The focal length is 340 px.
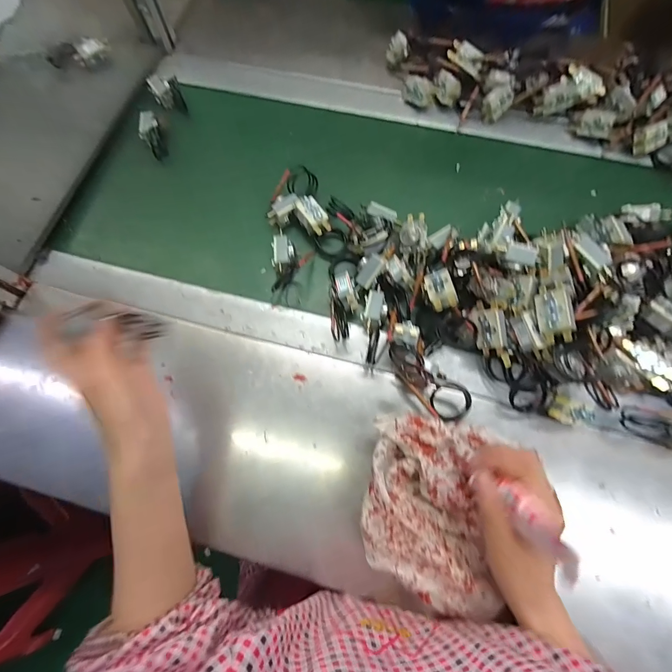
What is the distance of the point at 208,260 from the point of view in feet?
1.83

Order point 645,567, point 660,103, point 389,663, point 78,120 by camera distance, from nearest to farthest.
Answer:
point 389,663 < point 645,567 < point 660,103 < point 78,120

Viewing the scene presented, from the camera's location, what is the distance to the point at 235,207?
0.60 metres

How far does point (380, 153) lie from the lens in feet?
1.92

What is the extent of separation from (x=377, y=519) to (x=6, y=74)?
82.8cm

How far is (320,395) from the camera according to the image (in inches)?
15.36

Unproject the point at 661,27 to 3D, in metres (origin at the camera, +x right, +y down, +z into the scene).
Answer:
(0.626, -0.594, 0.669)

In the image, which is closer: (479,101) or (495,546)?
(495,546)

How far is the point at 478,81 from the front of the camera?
19.75 inches

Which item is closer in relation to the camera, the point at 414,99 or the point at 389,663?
the point at 389,663

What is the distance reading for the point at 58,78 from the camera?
53.6 centimetres

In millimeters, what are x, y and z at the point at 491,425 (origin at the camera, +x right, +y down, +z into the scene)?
(171, 99, 382)

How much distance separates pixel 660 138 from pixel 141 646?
2.553 ft

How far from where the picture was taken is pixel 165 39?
55.5cm

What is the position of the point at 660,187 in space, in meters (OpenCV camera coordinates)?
(0.422, -0.193, 0.452)

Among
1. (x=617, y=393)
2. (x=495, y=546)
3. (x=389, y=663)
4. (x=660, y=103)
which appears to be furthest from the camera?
(x=660, y=103)

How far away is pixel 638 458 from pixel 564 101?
18.47 inches

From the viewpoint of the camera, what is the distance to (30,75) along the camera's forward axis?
0.53 m

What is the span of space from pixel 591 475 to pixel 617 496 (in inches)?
1.13

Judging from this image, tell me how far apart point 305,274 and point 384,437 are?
0.774 ft

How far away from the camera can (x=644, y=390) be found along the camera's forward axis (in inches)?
15.11

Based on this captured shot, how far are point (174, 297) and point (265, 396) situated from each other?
0.17m

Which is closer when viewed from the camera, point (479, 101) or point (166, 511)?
point (166, 511)
